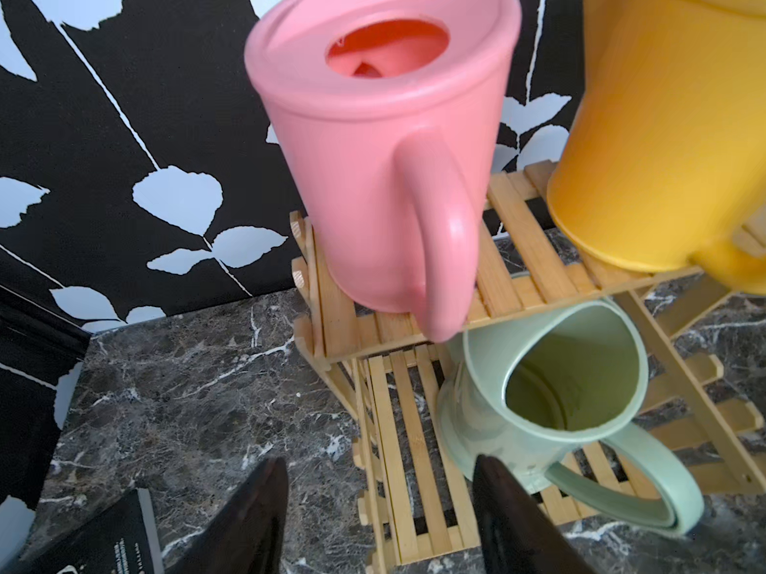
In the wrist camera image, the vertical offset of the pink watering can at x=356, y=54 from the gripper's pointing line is 10 centimetres up.
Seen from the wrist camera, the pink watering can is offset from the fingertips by 1 centimetre to the left.
